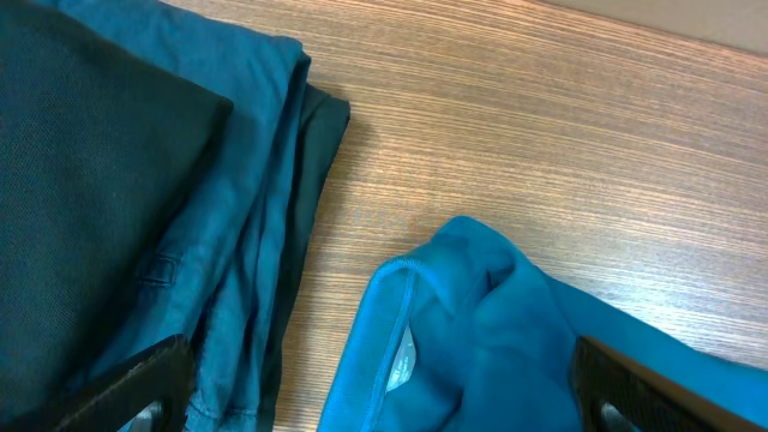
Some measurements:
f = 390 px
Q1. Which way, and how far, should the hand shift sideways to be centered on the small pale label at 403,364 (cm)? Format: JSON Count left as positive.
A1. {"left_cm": -1.4}

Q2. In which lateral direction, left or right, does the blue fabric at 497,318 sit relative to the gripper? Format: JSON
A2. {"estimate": "right"}

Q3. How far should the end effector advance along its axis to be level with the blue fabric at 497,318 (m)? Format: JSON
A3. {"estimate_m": 0.128}

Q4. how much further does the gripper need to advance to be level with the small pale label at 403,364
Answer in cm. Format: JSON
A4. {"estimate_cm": 12.7}

